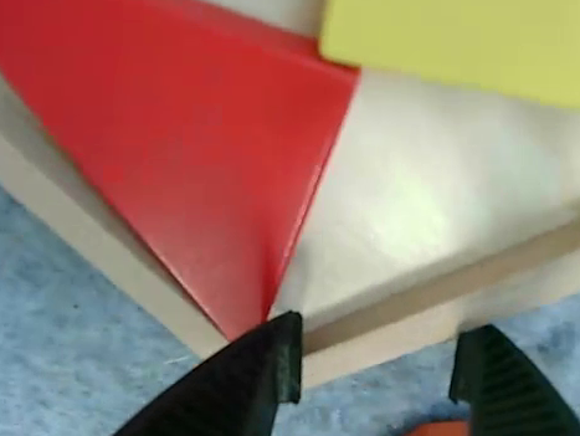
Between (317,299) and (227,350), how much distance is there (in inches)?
0.96

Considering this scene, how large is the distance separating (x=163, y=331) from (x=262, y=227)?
0.146 ft

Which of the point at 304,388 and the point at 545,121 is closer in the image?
the point at 545,121

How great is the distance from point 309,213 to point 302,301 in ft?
0.079

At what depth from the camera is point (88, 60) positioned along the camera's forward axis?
0.300 ft

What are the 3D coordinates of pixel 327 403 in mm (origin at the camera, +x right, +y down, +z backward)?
(9, 47, -141)

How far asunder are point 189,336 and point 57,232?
0.118 ft

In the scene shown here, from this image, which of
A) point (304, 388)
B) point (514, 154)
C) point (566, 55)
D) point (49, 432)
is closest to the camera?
point (566, 55)

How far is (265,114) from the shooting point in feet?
0.303

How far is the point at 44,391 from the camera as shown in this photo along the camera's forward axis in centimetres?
15.6

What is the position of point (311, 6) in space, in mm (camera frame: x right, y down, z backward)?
(3, -32, -85)

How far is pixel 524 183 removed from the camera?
97 mm

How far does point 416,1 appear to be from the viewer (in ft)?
0.237

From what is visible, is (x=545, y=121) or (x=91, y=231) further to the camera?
(x=91, y=231)

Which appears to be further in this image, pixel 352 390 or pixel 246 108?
pixel 352 390

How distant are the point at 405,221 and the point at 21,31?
7.1cm

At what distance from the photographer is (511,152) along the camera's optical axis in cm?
9.3

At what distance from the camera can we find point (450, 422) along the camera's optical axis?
0.448 ft

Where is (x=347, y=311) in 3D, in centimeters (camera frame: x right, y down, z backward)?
(1.3, 2.0, -12.2)

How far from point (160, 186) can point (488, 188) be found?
0.059 metres

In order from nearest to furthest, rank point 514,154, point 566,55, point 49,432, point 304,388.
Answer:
point 566,55 < point 514,154 < point 304,388 < point 49,432

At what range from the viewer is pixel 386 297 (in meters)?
0.117

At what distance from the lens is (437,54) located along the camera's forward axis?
0.076 metres
